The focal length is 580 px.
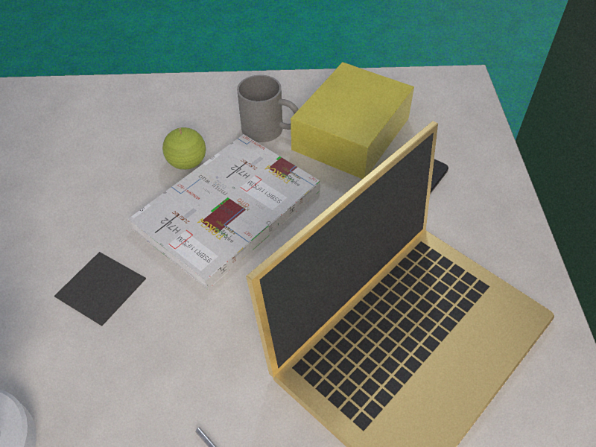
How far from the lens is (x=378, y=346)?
27.97 inches

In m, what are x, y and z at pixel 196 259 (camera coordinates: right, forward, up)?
(-0.138, 0.784, -0.049)

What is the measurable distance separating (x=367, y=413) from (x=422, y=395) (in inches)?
2.69

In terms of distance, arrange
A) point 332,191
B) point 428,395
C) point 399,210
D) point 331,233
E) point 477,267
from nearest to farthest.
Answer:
point 331,233 < point 428,395 < point 399,210 < point 477,267 < point 332,191

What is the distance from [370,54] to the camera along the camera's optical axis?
91.41 inches

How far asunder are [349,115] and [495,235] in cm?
28.5

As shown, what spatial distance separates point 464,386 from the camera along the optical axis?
2.222 feet

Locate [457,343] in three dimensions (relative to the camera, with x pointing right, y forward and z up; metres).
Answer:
(0.197, 0.713, -0.148)

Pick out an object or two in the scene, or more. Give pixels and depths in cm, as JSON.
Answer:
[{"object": "mug", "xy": [263, 113], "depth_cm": 91.8}, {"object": "book", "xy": [224, 208], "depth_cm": 84.2}, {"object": "laptop", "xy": [390, 315], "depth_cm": 73.7}, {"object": "box", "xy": [351, 119], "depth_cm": 89.5}]

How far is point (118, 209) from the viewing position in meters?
0.873

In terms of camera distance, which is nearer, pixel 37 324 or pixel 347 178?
pixel 37 324

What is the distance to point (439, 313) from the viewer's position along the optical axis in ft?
2.424

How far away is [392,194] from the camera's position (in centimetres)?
69.1

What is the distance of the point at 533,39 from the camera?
2.375 meters

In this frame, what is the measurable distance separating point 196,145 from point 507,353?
53.0 cm

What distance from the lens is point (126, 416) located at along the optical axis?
2.199 feet

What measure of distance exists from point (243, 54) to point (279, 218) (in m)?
1.653

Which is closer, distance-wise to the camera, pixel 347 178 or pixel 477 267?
pixel 477 267
